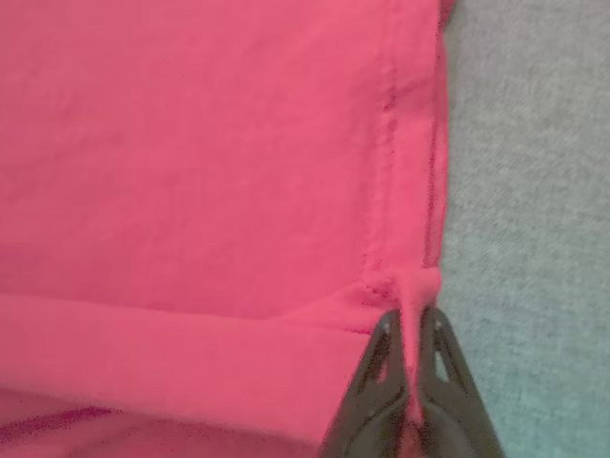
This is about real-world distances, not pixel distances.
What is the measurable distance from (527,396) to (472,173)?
67mm

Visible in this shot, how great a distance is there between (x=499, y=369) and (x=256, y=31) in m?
0.13

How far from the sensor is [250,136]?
149 mm

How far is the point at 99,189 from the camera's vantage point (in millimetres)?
150

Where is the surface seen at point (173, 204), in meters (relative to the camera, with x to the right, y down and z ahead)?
(-0.036, -0.006, 0.144)

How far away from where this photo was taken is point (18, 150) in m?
0.16

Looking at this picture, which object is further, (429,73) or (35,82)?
(35,82)

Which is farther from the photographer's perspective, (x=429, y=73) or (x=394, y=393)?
(x=429, y=73)

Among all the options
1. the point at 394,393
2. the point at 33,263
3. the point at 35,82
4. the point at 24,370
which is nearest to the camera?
the point at 394,393

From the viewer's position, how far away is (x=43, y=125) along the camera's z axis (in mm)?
162

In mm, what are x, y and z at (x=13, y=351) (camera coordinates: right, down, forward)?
(-70, 31, 127)

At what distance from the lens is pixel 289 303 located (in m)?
0.13

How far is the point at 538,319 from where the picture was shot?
118mm

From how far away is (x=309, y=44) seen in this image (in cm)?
15.9

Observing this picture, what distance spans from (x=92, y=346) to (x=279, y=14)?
0.12 m

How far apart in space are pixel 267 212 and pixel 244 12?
0.241 feet

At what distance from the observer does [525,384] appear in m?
0.11

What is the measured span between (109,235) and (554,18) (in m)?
0.16

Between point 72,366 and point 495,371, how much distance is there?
0.349 ft

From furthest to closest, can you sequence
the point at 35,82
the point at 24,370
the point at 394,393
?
the point at 35,82 → the point at 24,370 → the point at 394,393

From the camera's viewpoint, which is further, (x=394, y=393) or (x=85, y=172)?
(x=85, y=172)

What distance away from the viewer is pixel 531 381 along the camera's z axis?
113mm

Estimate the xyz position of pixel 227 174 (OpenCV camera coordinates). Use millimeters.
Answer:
(-22, -15, 145)
